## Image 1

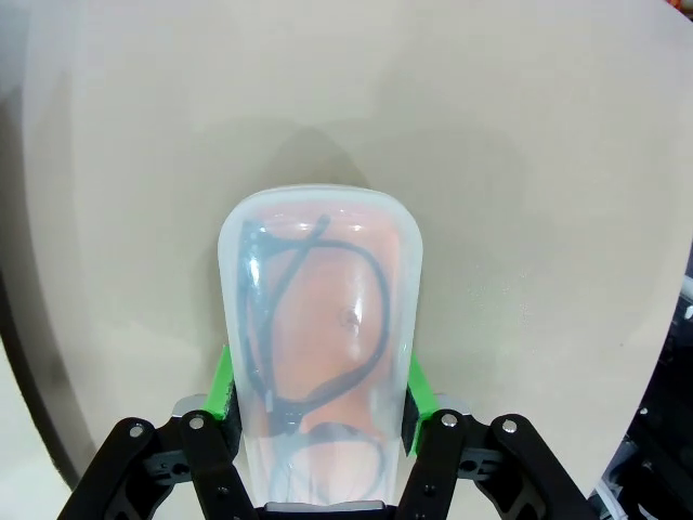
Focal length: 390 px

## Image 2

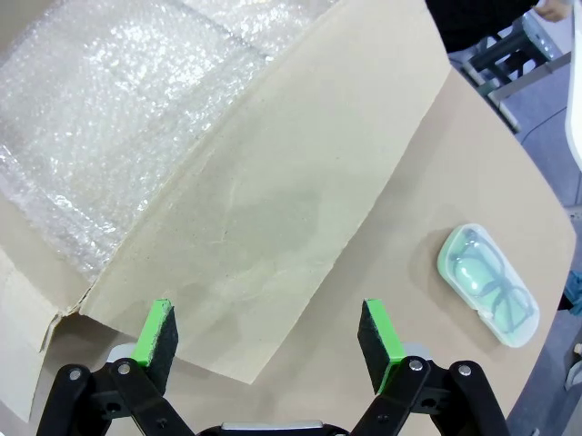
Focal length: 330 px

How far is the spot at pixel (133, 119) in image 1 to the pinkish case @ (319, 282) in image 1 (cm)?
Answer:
9.4 cm
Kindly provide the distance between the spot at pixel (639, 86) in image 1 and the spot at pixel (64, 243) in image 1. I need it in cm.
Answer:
26.6 cm
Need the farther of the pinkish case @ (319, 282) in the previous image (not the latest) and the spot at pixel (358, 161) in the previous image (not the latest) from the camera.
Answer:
The spot at pixel (358, 161) in the previous image (not the latest)
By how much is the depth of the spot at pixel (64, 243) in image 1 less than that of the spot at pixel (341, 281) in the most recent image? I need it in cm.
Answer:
12.4 cm
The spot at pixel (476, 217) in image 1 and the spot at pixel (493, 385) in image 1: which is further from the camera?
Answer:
The spot at pixel (493, 385) in image 1
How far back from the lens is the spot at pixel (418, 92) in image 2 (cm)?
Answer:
25.1 cm
